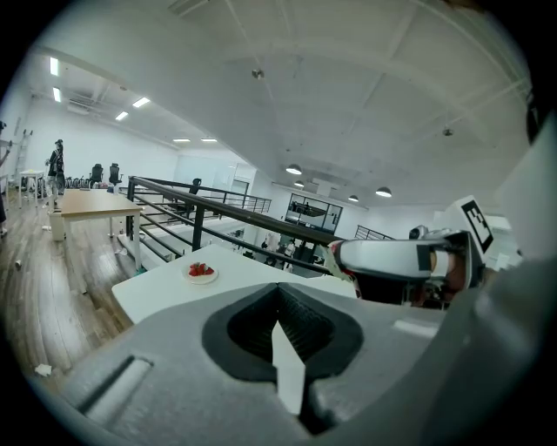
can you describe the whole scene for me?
it's a big, bright indoor space with white walls, a wood-look floor and ceiling lights, seen through a fisheye lens. a grey gripper with a black opening fills the foreground, with a white table holding a plate of red items just beyond it. behind that there's a dark railing, a wooden-topped table on the left and some dark chairs further back.

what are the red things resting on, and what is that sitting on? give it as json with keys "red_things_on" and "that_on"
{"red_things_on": "plate", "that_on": "white table"}

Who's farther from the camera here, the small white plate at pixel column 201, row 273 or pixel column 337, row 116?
pixel column 337, row 116

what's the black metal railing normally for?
stopping people from falling over an edge

